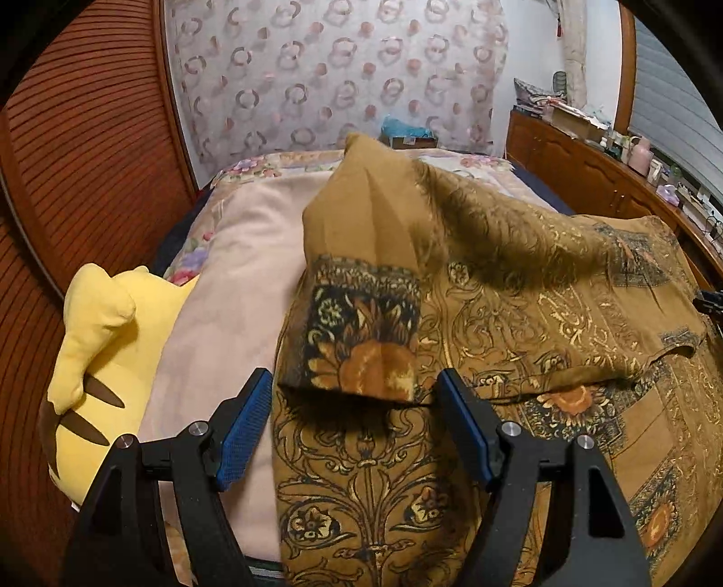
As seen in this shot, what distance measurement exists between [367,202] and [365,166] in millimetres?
28

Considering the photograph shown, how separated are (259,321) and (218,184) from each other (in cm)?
100.8

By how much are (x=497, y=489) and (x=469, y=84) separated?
2123 millimetres

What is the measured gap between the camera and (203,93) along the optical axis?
1206 millimetres

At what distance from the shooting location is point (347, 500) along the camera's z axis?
84 millimetres

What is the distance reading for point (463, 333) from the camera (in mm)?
131

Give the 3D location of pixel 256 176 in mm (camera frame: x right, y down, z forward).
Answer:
(-360, -481, 933)

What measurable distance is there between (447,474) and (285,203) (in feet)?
0.636

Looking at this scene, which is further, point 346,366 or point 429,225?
point 429,225

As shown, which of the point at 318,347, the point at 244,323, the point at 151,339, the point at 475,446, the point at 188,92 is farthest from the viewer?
the point at 188,92

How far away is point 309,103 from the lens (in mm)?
1398

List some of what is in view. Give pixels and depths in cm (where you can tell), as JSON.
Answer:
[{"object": "yellow plush toy", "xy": [97, 330]}, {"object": "ring-patterned curtain", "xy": [335, 77]}, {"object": "pale pink blanket", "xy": [235, 289], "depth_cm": 14.6}]

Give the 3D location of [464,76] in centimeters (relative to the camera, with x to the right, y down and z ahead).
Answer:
(74.2, -151.3, 127.8)

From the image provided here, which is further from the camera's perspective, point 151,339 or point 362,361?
point 151,339

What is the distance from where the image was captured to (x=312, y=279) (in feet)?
0.333

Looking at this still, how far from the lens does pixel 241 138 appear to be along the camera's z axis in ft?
4.902

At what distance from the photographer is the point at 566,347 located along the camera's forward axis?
0.414 ft

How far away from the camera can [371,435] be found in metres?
0.100
